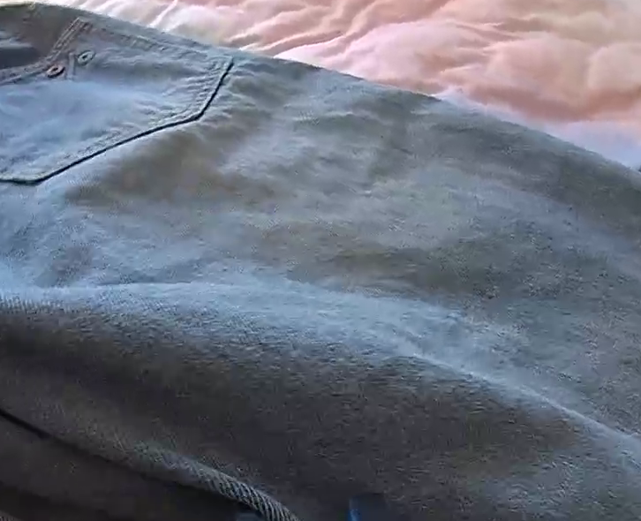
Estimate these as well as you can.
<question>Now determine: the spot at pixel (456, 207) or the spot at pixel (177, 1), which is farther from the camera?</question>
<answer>The spot at pixel (177, 1).</answer>
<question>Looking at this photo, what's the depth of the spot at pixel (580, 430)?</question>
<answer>13.3 cm.</answer>
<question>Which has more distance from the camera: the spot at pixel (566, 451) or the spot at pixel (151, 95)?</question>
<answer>The spot at pixel (151, 95).</answer>
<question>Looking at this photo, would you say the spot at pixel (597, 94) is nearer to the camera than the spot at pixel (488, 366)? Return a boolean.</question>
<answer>False</answer>
